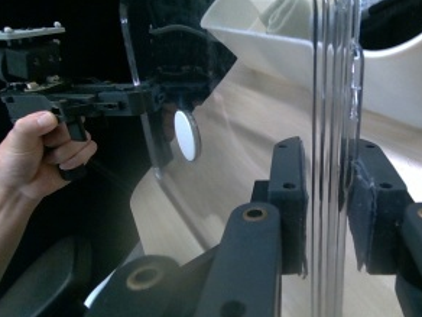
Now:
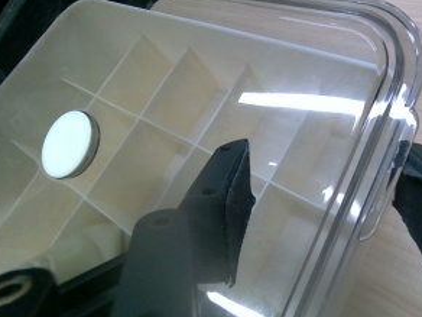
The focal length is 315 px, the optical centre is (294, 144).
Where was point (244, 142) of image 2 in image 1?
on the gripper
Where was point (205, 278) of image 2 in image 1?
on the gripper
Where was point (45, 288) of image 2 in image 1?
on the gripper
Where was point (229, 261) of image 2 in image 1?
on the gripper
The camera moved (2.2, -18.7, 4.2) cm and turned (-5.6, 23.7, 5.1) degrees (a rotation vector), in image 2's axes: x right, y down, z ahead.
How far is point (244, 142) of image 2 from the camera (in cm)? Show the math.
In image 1: it moves with the camera, so can't triangulate
Depth ≈ 9.9 cm
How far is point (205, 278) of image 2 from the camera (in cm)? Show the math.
In image 1: it moves with the camera, so can't triangulate
Depth ≈ 7.6 cm
